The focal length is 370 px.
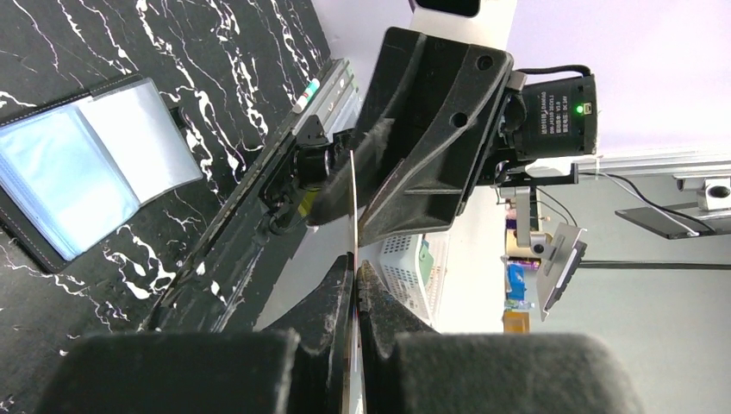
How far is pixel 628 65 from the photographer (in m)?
0.600

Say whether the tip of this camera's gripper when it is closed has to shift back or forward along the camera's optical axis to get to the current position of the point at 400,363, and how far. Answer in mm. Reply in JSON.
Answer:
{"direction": "back", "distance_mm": 118}

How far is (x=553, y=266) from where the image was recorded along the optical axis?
0.808m

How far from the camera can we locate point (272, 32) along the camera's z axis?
1.709 ft

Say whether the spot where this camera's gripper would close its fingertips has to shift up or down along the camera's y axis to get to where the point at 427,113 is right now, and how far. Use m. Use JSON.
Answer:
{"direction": "up", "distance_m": 0.073}

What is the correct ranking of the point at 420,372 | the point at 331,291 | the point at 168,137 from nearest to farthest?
the point at 420,372 < the point at 331,291 < the point at 168,137

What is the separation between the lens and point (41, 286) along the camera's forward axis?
26.1cm

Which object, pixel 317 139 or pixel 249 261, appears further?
pixel 317 139

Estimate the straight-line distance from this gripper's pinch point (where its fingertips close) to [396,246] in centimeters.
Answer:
69.7

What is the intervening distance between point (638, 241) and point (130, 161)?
13.229ft

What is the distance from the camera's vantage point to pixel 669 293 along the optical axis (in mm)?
3190

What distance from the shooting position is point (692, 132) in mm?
658

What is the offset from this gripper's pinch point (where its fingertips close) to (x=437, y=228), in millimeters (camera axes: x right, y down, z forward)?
(48, -7, 65)

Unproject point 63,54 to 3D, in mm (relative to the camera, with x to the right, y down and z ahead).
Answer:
(-224, -118, 279)

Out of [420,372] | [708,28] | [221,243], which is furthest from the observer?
[708,28]

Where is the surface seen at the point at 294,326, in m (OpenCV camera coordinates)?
(-0.013, 0.023, 0.074)

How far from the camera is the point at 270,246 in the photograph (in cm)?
50.0

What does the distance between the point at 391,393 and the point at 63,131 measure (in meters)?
0.330

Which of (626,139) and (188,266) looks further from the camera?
(626,139)

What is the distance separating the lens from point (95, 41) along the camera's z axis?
30.0 cm

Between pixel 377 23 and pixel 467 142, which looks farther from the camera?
pixel 377 23

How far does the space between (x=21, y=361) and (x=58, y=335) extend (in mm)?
24

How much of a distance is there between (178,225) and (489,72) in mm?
316

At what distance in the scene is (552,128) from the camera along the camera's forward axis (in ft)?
0.835

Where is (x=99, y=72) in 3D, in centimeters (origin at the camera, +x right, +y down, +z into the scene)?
(-21.3, -11.4, 30.2)

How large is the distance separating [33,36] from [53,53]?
0.53 inches

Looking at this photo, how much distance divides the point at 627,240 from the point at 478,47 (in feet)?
12.870
